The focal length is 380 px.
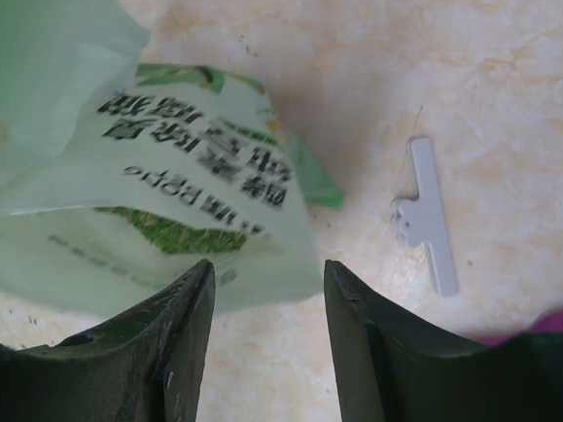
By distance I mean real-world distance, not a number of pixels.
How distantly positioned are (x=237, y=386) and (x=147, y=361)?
0.382 m

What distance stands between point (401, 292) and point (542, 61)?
9.45 inches

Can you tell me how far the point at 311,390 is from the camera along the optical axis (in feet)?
1.294

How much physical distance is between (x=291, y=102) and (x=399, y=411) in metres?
0.347

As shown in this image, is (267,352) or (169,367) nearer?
(169,367)

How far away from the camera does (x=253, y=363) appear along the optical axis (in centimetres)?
40.7

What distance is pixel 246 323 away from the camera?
1.331 feet

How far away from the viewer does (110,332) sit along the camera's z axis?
0.080m

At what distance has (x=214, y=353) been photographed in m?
0.416

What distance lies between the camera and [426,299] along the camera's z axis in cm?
36.4

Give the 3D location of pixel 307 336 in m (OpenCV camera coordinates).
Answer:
(0.027, 0.130, 0.392)

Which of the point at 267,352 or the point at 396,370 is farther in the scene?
the point at 267,352

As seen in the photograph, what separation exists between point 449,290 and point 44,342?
1.555 ft

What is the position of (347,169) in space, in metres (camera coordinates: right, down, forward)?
(0.064, -0.040, 0.373)

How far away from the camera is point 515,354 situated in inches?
1.50

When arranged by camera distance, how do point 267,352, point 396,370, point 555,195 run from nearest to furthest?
point 396,370
point 555,195
point 267,352

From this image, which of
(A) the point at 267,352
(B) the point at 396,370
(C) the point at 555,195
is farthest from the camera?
(A) the point at 267,352

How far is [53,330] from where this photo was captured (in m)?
0.461

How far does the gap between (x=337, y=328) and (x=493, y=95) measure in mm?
316

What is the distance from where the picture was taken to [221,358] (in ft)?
1.360

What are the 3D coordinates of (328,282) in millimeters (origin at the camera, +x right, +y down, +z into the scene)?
(17, 25, 135)

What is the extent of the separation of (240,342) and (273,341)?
0.121 feet

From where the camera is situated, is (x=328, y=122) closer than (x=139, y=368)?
No
